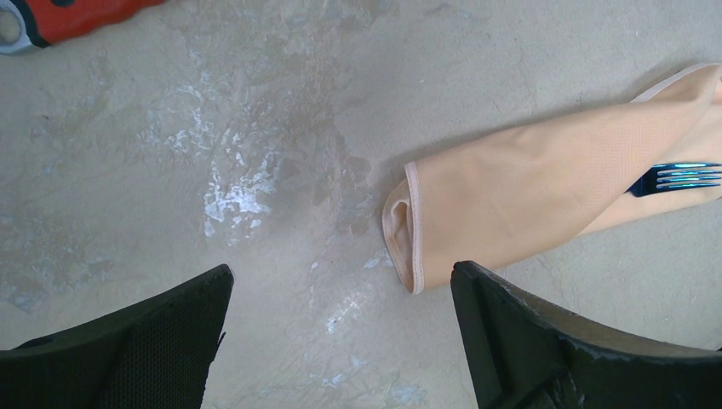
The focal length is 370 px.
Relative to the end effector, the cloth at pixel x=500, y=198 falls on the right.
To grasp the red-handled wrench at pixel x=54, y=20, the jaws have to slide left.
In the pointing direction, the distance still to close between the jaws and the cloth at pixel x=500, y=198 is 9.6 centimetres.
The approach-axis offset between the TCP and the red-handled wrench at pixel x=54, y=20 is 13.9 centimetres.
